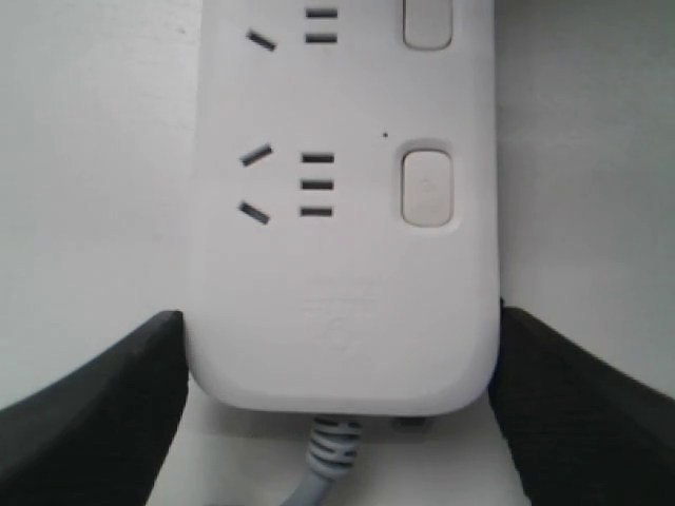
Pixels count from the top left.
The surface at x=477, y=103 and the surface at x=43, y=252: which of them is farther from the lens? -> The surface at x=43, y=252
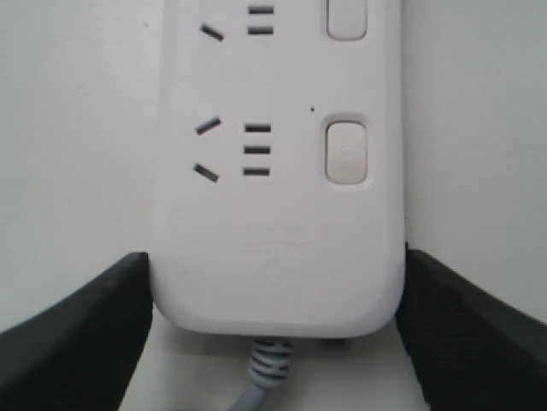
The surface at x=197, y=363 and the surface at x=215, y=236: which of them is farther from the lens? -> The surface at x=197, y=363
